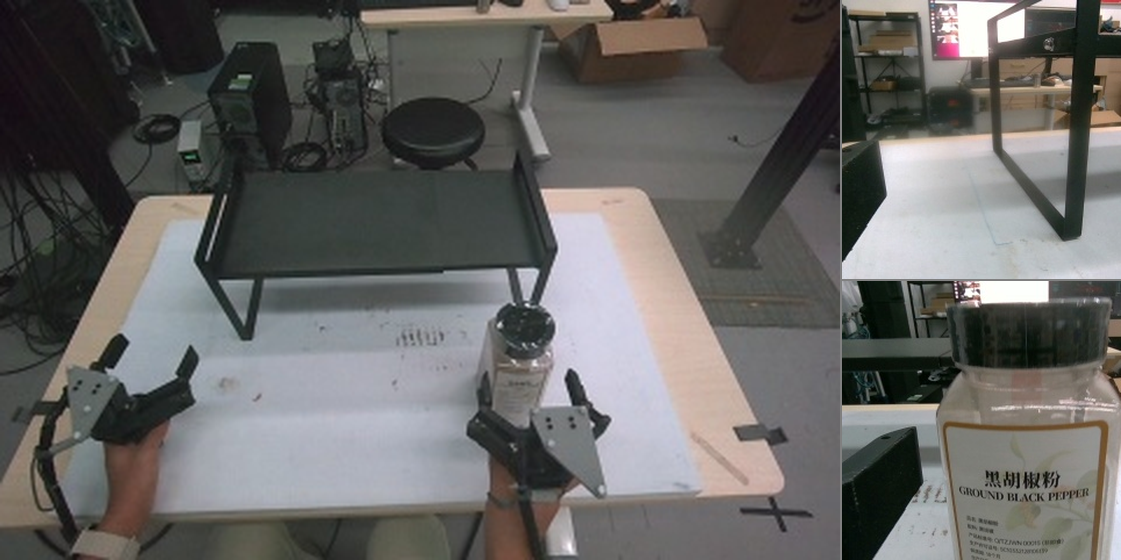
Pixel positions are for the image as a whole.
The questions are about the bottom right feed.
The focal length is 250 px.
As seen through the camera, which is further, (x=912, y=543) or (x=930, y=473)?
(x=930, y=473)

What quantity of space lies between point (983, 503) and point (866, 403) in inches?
97.84

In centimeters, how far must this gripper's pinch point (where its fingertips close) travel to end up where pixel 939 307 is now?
322.9

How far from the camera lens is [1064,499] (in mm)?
87

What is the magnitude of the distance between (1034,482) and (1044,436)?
1.7 cm

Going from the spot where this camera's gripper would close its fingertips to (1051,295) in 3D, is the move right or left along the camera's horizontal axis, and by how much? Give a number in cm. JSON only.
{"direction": "right", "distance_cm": 42.8}

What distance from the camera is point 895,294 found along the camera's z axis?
2354 millimetres

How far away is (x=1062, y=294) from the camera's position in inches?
61.53

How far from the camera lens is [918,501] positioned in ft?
0.927

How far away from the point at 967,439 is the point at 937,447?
12.22 inches

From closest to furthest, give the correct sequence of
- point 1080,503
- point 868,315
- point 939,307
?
point 1080,503 → point 868,315 → point 939,307

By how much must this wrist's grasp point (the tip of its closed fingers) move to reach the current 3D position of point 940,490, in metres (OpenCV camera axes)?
(-0.071, 0.073, 0.186)

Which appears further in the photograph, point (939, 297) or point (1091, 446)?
point (939, 297)

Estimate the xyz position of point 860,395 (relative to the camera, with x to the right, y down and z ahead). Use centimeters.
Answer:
(-100.1, -21.0, 228.2)

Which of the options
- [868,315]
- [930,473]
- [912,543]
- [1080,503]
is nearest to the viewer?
[1080,503]

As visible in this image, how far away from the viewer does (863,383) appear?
7.480 feet

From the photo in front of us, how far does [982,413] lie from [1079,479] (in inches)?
1.61

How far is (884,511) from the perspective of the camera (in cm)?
7.5

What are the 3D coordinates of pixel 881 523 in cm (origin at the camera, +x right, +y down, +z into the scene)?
(-2.7, 2.8, 7.3)

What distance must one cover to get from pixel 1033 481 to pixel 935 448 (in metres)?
0.315

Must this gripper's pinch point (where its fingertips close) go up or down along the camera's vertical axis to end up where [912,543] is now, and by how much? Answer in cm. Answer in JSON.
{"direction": "down", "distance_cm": 10.2}

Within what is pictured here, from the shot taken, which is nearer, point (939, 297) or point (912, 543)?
point (912, 543)

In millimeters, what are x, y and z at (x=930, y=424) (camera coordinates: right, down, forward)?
(-88, 7, 470)

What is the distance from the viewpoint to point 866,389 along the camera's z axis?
2347 mm

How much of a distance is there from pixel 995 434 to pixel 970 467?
0.054 feet

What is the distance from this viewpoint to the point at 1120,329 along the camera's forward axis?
222.3 centimetres

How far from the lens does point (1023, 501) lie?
8.8cm
